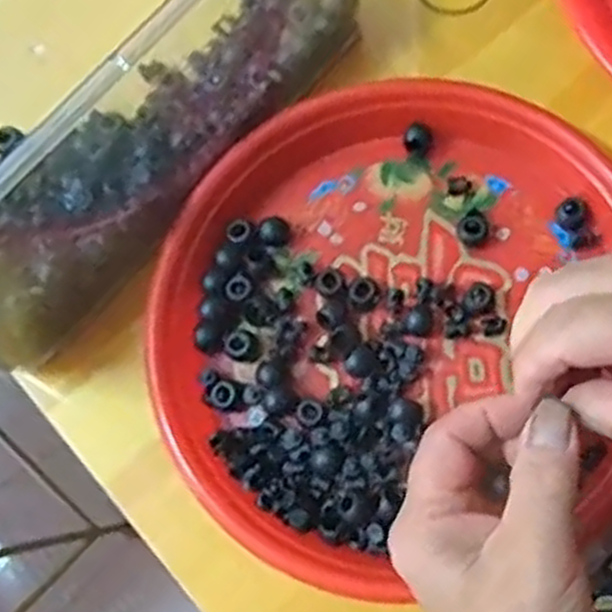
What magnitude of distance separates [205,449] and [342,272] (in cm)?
10.7

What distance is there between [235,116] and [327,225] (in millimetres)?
67

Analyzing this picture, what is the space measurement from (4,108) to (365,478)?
0.27m

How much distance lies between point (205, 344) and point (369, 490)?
4.11 inches

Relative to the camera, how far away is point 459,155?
15.62 inches

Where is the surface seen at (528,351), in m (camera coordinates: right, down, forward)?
(0.074, 0.015, 0.253)

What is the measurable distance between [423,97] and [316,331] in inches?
4.99

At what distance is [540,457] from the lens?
253 millimetres

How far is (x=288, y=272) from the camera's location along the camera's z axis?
0.40m

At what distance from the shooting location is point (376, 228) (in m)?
0.40

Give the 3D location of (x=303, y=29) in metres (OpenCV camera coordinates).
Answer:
(0.000, -0.135, 0.400)

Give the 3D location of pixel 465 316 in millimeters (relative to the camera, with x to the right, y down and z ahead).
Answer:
(76, 5, 367)

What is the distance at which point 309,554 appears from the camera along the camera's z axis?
34.2 centimetres

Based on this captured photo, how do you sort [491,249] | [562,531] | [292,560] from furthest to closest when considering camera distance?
[491,249]
[292,560]
[562,531]

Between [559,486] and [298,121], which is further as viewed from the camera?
[298,121]

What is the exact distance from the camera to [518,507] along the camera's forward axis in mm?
251

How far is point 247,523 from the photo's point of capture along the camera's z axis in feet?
1.14

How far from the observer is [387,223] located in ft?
1.30

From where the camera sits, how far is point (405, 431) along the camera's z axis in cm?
35.8

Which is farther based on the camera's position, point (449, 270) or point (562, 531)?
point (449, 270)

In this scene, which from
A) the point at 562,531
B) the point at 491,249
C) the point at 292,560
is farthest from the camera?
the point at 491,249

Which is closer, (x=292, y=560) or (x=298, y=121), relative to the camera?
(x=292, y=560)

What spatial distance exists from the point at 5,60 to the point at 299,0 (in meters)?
0.17
